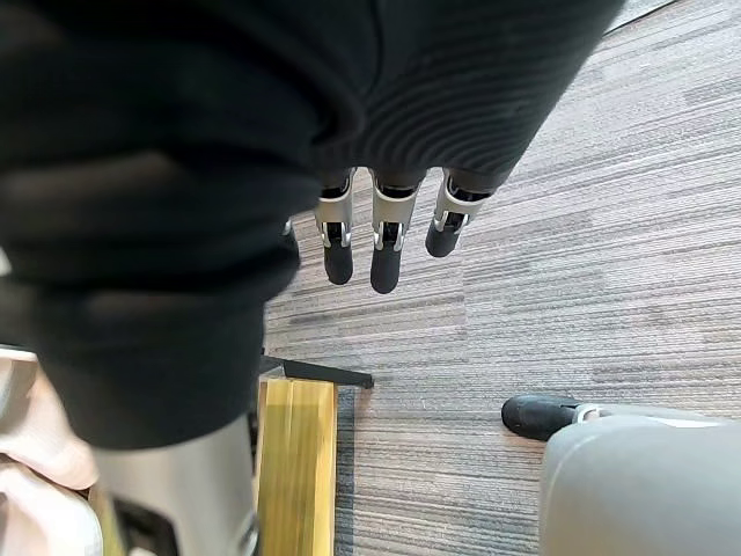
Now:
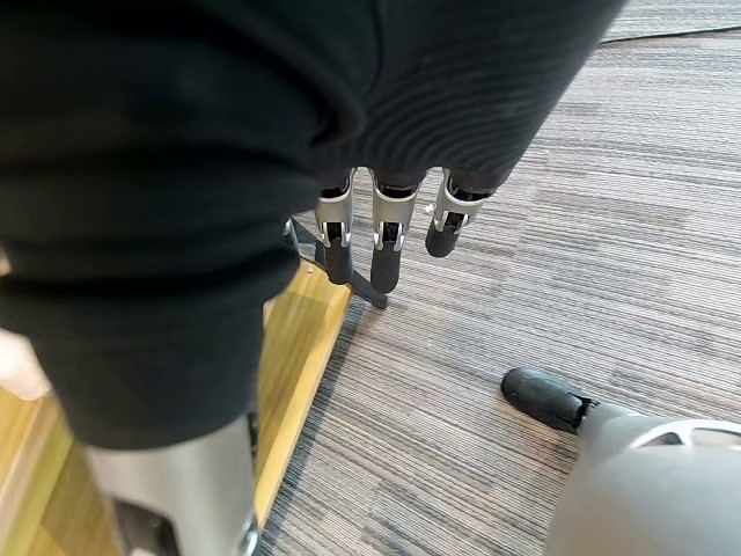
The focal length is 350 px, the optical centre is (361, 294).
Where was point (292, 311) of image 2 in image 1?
[287, 422]
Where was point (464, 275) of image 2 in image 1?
[430, 329]
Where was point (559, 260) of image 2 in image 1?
[503, 289]
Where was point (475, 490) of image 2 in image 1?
[522, 536]
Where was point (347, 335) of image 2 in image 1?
[348, 423]
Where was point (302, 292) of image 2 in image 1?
[291, 401]
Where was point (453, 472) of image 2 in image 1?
[495, 525]
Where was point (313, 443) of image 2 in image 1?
[352, 547]
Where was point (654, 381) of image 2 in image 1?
[632, 366]
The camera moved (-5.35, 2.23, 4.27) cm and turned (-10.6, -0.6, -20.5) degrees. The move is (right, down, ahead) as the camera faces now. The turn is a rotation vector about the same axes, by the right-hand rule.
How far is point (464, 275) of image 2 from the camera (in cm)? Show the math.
Same point in image 1: (430, 329)
Lens distortion: small
With the camera's turn undone = (430, 329) rotated by (10.6, 0.6, 20.5) degrees = (428, 288)
Shift in x = 428 − 464 = -36 px
Pixels from centre = 428 − 361 = 67 px
Depth = (focal length × move right − pixels from centre × move ahead) / shift = (350 × (-5.35) − 67 × 4.27) / (-36) = (-1872.5 − 286.09) / (-36) = -2158.59 / (-36) = 60.0 cm
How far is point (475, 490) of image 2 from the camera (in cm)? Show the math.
Same point in image 1: (522, 536)
Lens distortion: small
With the camera's turn undone = (522, 536) rotated by (10.6, 0.6, 20.5) degrees = (434, 487)
Shift in x = 434 − 475 = -41 px
Pixels from centre = 434 − 361 = 73 px
Depth = (focal length × move right − pixels from centre × move ahead) / shift = (350 × (-5.35) − 73 × 4.27) / (-41) = (-1872.5 − 311.71) / (-41) = -2184.21 / (-41) = 53.3 cm
